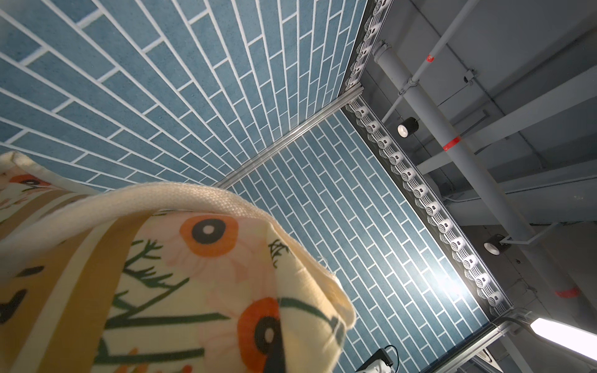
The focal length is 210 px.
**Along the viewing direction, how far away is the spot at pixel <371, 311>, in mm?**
About 777 mm.

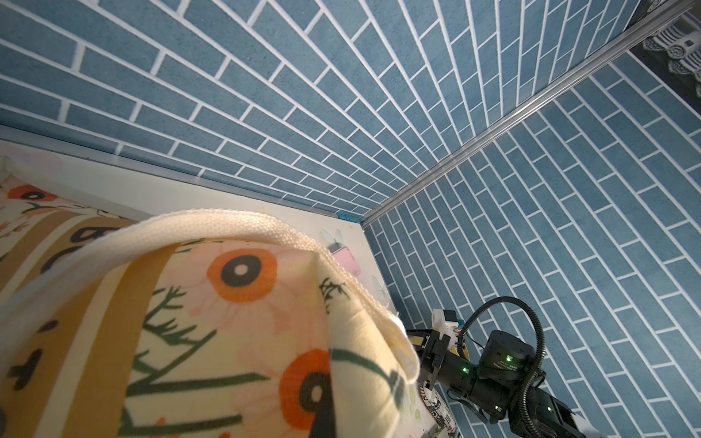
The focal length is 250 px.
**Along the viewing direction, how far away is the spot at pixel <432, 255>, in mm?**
About 852 mm.

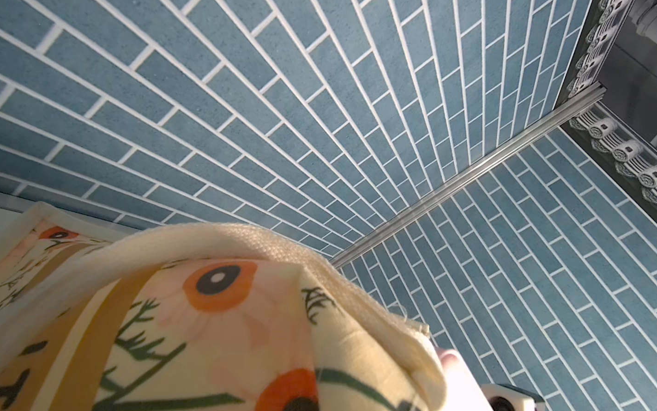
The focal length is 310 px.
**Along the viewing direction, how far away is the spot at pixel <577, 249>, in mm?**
About 721 mm.

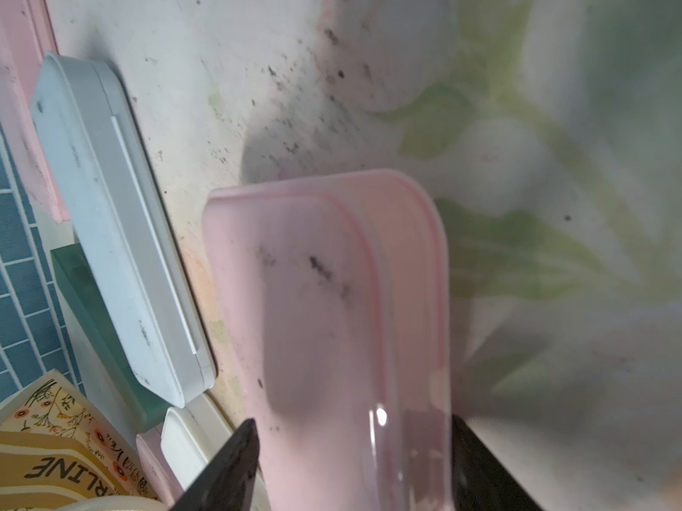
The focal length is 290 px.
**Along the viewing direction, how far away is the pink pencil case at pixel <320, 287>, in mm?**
About 72 mm.

